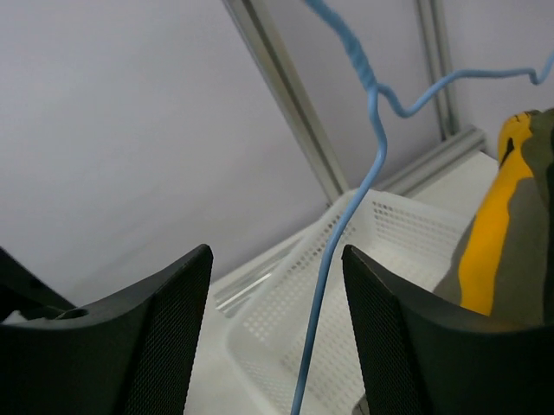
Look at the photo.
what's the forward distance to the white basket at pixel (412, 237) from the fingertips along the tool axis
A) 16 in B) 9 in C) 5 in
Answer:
B) 9 in
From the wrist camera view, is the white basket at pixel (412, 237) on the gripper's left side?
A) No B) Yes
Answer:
A) No
